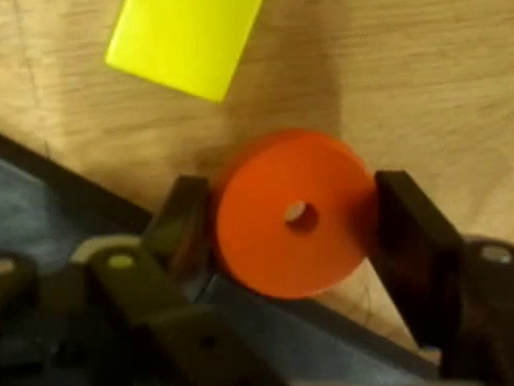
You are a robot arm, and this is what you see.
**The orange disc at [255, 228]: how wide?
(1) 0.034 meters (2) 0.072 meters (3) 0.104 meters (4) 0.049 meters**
1

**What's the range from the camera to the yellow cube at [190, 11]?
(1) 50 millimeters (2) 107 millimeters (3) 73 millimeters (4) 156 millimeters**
4

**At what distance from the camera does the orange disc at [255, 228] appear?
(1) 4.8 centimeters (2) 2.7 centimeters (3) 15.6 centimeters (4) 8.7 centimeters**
3

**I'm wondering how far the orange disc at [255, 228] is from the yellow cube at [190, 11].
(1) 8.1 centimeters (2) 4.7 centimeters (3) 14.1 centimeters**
2

